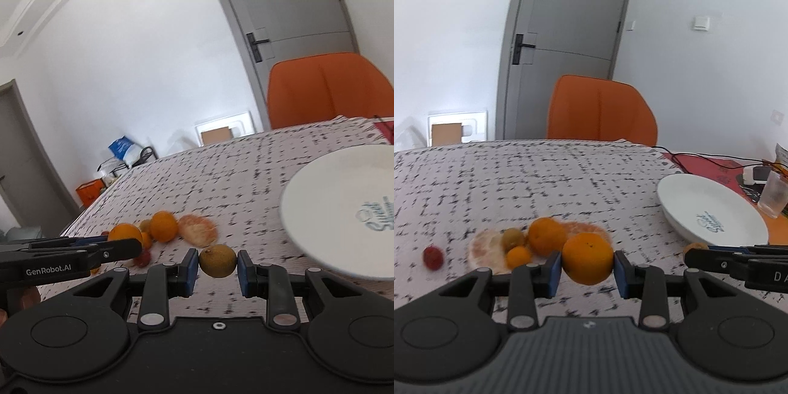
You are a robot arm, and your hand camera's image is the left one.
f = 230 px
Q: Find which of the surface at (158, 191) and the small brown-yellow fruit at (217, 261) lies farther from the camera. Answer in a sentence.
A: Measured from the camera, the farther of the surface at (158, 191) and the small brown-yellow fruit at (217, 261) is the surface at (158, 191).
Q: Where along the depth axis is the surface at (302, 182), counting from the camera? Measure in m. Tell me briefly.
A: Measured from the camera, the surface at (302, 182) is 0.240m away.
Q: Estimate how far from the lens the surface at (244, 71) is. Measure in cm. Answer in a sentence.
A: Along the camera's viewing axis, the surface at (244, 71) is 145.3cm out.
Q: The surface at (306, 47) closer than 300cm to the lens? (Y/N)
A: Y
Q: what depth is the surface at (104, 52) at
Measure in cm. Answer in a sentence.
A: The surface at (104, 52) has a depth from the camera of 162.4cm.
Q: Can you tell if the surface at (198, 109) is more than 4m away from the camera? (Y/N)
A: N
